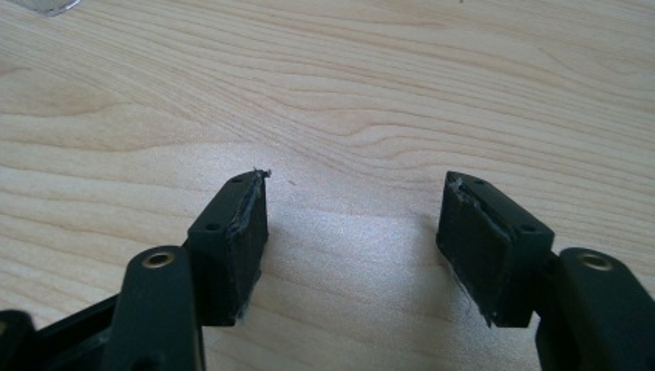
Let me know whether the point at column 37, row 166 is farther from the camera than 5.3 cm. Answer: yes
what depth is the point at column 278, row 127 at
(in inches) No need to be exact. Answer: 5
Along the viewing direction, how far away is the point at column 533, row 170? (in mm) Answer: 120
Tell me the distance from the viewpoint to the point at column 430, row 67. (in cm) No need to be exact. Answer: 15
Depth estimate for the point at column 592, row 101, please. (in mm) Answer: 136
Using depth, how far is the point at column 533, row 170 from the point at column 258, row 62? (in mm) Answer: 118
